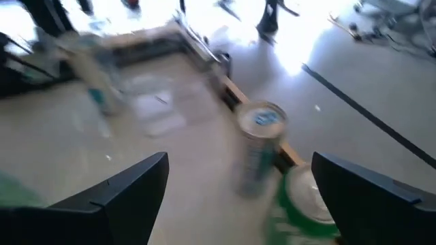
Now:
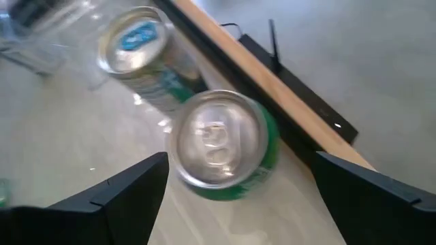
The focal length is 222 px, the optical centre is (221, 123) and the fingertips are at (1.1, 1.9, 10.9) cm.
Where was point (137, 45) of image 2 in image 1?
[264, 124]
